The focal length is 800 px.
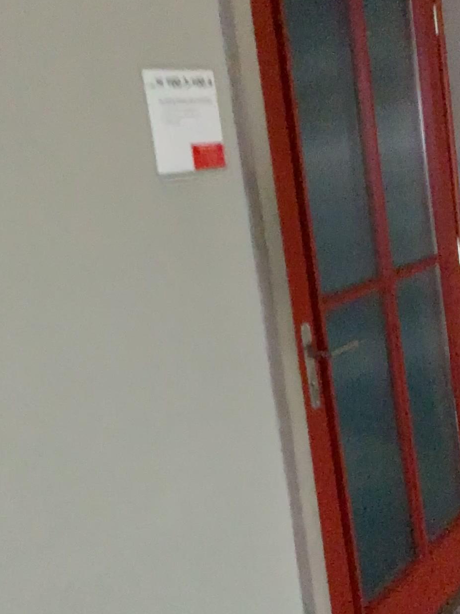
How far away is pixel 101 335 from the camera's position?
58.2 inches

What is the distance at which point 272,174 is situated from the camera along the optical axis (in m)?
1.88

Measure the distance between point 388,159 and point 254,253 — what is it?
0.84 m

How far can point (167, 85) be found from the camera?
5.26 feet

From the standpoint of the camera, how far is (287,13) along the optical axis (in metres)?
2.01

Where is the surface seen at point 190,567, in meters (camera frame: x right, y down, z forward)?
(-0.08, 0.53, 1.66)

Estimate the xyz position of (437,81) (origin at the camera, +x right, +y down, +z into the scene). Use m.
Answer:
(0.70, -0.76, 2.65)

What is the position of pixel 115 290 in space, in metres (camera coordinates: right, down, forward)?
(-0.21, -0.03, 1.50)

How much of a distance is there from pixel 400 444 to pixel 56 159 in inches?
66.3

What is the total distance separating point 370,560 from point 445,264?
1.01 metres

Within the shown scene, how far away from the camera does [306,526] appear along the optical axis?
1.91 metres

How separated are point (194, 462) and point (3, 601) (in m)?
0.48

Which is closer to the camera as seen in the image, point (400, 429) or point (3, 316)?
point (3, 316)

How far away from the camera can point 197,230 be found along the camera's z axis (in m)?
1.67

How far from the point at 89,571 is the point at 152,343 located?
0.43 m

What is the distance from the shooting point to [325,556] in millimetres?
1992

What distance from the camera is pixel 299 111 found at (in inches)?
79.5

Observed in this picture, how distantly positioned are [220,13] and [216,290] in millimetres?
602

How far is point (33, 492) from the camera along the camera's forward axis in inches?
53.6
